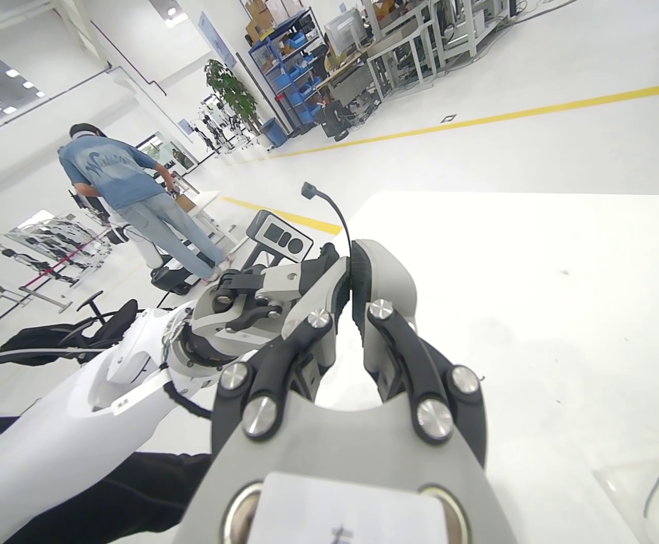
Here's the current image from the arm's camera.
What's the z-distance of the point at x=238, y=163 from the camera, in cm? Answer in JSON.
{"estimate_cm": 569.8}
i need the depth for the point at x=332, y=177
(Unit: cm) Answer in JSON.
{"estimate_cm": 282.2}
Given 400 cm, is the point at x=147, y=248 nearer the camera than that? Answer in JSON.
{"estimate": true}
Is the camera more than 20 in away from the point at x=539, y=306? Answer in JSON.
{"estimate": false}
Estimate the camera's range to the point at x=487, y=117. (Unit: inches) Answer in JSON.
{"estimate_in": 80.0}
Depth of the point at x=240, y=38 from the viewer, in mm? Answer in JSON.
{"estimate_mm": 4135}
